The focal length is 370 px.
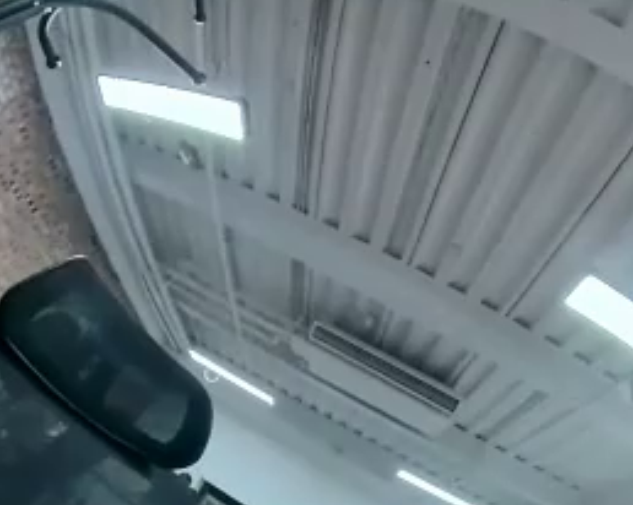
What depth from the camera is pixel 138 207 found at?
3286 mm

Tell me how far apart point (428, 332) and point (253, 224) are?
144.0cm

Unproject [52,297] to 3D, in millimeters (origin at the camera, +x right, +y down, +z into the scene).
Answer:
(-310, 35, 407)

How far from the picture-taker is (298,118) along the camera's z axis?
7.250 feet

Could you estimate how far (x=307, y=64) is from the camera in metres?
1.990

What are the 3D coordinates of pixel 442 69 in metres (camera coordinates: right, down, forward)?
(0.533, -0.860, 1.635)

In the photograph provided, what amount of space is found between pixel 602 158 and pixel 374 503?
3.794 meters

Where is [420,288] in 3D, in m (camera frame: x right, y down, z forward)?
(0.647, 0.207, 2.253)

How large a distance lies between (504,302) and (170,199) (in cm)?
263.0

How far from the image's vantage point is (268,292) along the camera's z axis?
3.296 m

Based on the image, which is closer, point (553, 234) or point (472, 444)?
point (553, 234)

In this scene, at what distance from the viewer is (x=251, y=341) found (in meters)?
3.674

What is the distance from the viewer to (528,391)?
2.266 metres

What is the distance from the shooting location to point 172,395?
0.517 meters

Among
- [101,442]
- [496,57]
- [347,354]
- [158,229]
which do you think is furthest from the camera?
[158,229]

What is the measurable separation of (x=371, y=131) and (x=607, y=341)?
1.826 m

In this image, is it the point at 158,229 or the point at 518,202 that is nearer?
the point at 518,202

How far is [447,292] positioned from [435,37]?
4.668 feet

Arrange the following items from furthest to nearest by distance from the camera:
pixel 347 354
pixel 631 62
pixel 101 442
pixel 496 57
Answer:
1. pixel 347 354
2. pixel 496 57
3. pixel 631 62
4. pixel 101 442

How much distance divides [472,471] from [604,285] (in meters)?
2.653

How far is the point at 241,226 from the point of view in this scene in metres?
2.681

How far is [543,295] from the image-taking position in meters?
1.867

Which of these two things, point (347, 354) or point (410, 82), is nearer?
point (410, 82)
